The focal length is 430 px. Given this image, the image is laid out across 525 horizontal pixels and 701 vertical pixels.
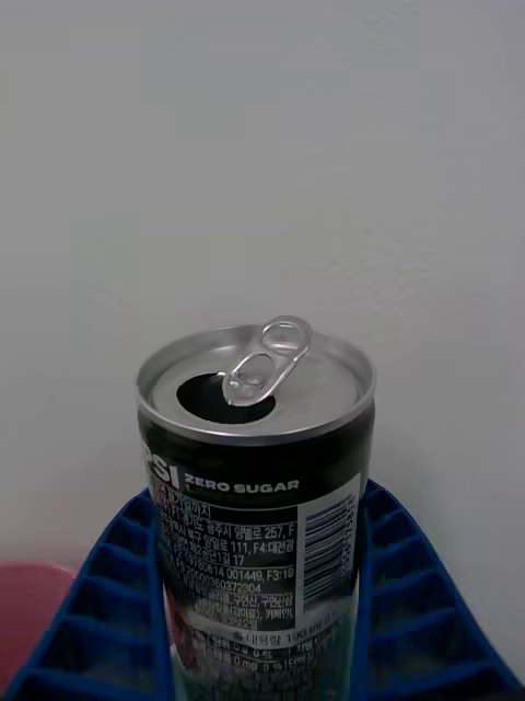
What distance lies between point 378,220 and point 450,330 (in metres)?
0.07

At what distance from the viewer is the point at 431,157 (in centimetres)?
19.9

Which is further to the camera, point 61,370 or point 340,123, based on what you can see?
point 61,370

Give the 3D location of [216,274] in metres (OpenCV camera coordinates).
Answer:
(-0.022, -0.042, 0.231)

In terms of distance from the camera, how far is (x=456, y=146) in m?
0.20

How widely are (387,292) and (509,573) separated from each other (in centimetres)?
17.6

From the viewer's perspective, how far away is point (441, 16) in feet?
0.60

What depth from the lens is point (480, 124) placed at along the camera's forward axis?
0.635ft

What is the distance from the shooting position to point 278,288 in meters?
0.23

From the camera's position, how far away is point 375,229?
0.21 metres

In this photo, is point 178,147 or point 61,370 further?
point 61,370

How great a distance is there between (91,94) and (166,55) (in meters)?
0.04

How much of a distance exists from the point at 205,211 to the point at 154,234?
0.03 m

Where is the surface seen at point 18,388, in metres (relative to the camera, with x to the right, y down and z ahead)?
(-0.151, 0.022, 0.268)

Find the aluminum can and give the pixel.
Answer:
(258, 494)

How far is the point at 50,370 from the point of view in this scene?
0.863 ft

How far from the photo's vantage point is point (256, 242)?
22.3 cm
